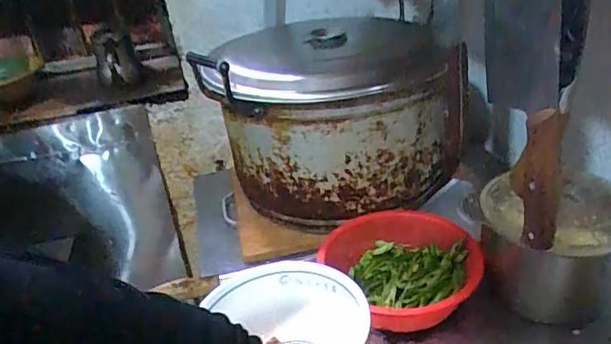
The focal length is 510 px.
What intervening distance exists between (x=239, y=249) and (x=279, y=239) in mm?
76

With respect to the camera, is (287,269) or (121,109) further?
(121,109)

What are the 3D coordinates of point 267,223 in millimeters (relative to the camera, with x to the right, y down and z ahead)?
(-62, 86, 846)

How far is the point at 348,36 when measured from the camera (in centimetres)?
81.8

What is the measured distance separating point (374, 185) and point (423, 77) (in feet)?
0.559

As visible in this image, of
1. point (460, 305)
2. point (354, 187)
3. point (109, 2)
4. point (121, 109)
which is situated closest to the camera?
point (460, 305)

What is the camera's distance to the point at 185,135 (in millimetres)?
1082

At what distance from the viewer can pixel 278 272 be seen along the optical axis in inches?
25.06

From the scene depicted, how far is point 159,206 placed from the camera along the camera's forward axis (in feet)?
3.782

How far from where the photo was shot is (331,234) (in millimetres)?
755

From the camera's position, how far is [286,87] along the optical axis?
27.72 inches

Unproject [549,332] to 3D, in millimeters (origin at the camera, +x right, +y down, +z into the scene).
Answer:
(286, 189, 578)

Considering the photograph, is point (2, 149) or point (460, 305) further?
point (2, 149)

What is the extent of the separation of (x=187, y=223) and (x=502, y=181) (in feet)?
2.428

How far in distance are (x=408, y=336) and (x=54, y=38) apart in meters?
1.091

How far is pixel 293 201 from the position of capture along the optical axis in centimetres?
78.9

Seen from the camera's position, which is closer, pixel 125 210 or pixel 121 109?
pixel 121 109

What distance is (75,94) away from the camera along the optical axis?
1.185 metres

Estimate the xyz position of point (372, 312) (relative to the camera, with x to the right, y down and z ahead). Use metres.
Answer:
(0.078, 0.163, 0.583)

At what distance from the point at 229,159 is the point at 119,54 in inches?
13.81

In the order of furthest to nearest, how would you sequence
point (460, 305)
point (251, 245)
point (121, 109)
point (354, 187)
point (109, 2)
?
point (109, 2), point (121, 109), point (251, 245), point (354, 187), point (460, 305)

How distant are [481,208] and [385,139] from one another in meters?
0.167

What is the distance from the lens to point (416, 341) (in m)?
0.609
